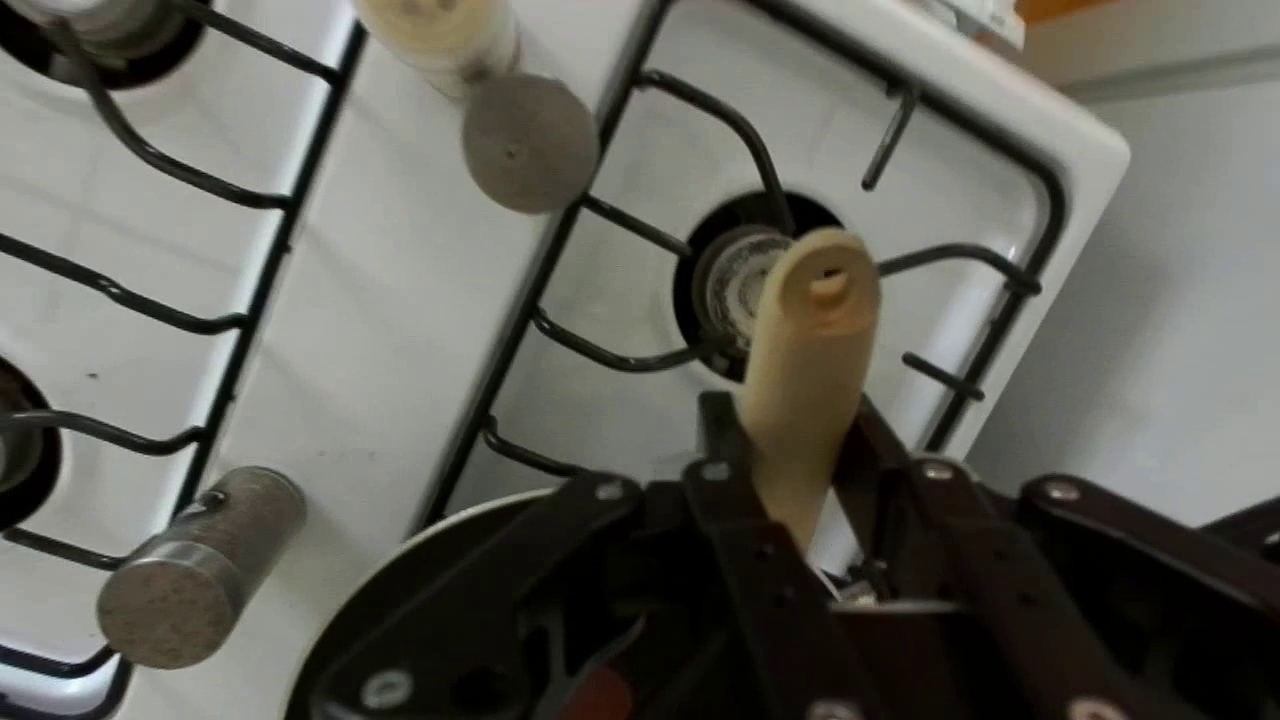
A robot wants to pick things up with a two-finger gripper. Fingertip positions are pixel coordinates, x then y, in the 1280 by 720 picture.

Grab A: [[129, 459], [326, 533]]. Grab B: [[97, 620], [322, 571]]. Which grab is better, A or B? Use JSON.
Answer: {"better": "B", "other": "slips"}

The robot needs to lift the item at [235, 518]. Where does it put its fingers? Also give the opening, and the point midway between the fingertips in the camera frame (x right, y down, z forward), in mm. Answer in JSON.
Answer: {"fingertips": [[122, 523], [275, 616]], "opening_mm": 67, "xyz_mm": [-175, 82, 290]}

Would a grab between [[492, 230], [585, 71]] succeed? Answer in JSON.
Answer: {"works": true}

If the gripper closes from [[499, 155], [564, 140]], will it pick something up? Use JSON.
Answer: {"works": false, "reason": "too_narrow"}

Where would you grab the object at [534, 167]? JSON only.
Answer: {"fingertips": [[442, 167], [620, 128]]}

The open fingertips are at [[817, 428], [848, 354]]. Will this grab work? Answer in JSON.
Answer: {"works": false, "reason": "misses"}

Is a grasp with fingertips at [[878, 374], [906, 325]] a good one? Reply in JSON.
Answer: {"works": true}

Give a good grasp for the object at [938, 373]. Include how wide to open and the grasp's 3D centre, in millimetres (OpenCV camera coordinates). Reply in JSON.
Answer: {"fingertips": [[907, 387], [934, 341]], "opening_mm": 28, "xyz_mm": [144, 1, 383]}

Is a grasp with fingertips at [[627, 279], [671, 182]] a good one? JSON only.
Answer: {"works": true}

